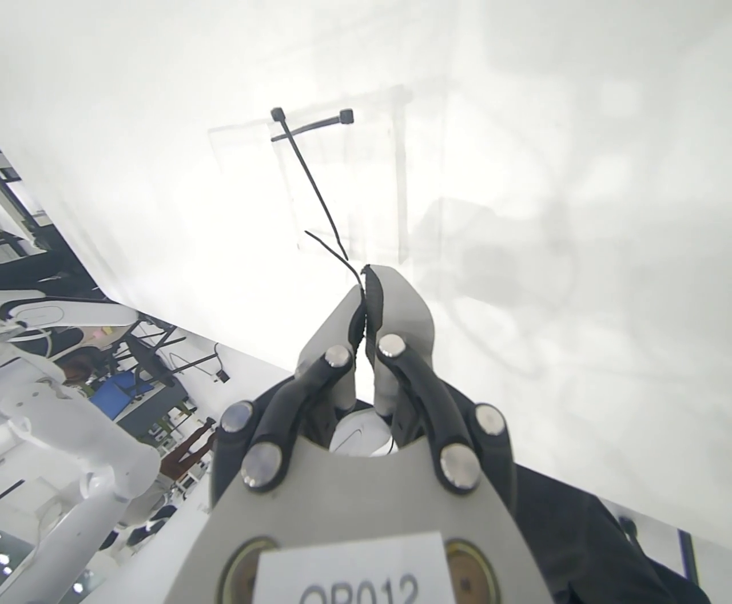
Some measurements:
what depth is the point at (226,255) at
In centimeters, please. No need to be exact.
Approximately 28 cm.
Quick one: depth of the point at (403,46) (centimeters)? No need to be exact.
Approximately 11 cm.
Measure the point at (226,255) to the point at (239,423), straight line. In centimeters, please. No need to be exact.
Approximately 26 cm.
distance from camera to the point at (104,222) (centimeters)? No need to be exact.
Approximately 38 cm.
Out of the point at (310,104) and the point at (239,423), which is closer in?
The point at (239,423).
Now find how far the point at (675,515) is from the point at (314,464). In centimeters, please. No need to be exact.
Approximately 24 cm.
